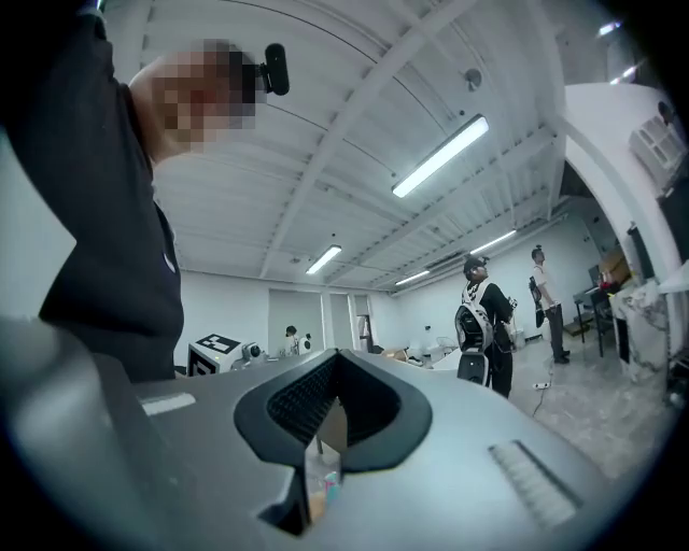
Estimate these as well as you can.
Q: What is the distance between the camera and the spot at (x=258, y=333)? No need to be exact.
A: 3.27 m, roughly.
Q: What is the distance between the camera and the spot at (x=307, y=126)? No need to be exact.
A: 1.15 m, roughly.
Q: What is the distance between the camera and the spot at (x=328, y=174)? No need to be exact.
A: 1.67 m, roughly.
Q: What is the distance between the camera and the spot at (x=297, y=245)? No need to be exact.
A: 2.90 m, roughly.
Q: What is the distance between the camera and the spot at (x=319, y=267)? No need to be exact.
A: 3.12 m, roughly.
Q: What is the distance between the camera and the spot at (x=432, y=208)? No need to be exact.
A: 2.25 m, roughly.
